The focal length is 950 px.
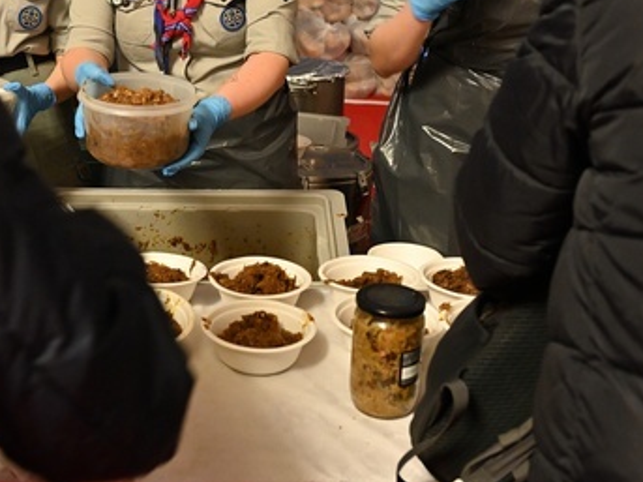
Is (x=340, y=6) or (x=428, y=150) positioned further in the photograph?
(x=340, y=6)

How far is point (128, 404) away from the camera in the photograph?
86 centimetres

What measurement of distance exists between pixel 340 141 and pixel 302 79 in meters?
0.49

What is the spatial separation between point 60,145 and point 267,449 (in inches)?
62.6

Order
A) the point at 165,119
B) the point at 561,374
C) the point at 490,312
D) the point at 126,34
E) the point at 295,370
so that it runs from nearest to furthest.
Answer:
the point at 561,374 < the point at 490,312 < the point at 295,370 < the point at 165,119 < the point at 126,34

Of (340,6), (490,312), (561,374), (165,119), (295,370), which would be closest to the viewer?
(561,374)

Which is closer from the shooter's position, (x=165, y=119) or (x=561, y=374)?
(x=561, y=374)

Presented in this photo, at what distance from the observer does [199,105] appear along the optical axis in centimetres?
218

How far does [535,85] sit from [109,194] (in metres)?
1.32

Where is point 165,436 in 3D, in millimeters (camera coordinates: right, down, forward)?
(-151, 188, 921)

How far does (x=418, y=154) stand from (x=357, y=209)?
0.83 meters

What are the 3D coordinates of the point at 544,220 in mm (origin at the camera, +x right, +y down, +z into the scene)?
(265, -26, 1168)

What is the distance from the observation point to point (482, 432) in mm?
1321

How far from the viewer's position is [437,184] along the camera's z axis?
8.49ft

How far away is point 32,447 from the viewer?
0.85 m

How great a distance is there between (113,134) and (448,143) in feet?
3.28

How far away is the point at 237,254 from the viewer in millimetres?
2268

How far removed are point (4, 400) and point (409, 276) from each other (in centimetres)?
118

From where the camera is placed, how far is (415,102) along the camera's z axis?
8.56ft

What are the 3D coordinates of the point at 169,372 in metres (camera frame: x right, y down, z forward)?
(-0.15, 0.12, 0.91)

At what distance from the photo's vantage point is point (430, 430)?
4.30ft

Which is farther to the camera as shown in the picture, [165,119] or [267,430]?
[165,119]

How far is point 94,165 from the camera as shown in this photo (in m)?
2.87
